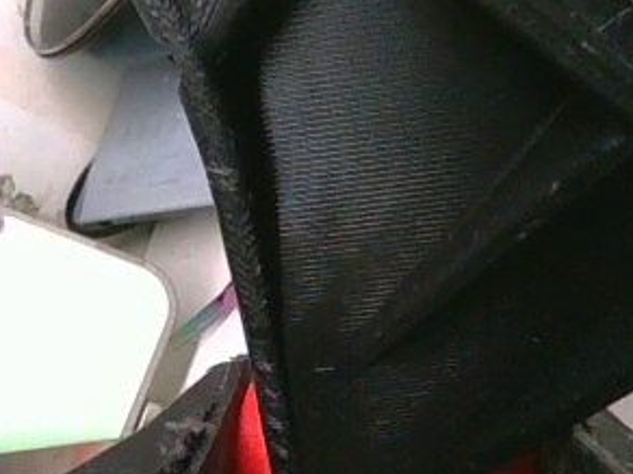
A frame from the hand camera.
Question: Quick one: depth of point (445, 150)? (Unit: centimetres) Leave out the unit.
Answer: 9.0

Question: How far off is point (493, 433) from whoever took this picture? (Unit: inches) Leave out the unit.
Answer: 4.1

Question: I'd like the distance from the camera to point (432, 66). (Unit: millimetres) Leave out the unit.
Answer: 87

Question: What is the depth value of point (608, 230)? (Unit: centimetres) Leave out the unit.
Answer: 9.2

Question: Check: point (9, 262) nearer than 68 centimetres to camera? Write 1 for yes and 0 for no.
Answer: 1

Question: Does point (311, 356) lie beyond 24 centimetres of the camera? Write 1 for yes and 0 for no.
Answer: 0

